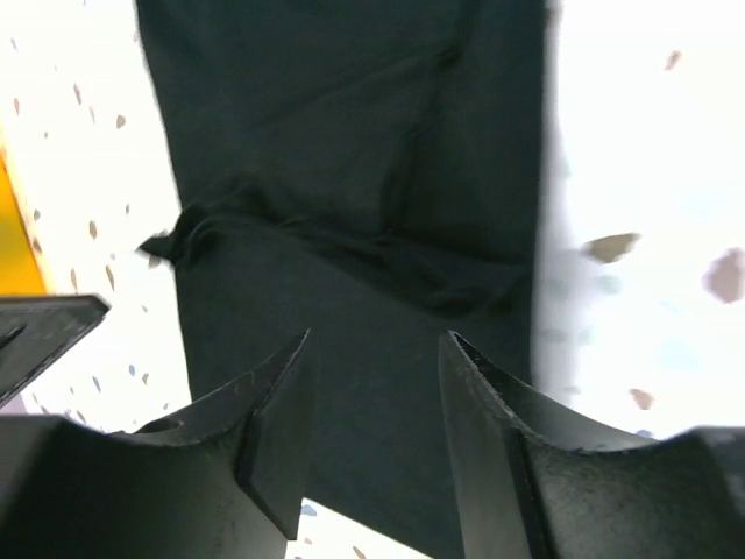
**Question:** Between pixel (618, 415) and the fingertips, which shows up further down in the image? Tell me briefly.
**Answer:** In the image, pixel (618, 415) appears further down.

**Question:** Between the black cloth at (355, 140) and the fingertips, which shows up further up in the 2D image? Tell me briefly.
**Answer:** The black cloth at (355, 140) is further up in the 2D image.

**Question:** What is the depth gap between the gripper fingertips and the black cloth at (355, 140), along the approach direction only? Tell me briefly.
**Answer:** 11.4 centimeters from the fingertips.

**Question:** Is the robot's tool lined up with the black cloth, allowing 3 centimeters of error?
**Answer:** yes

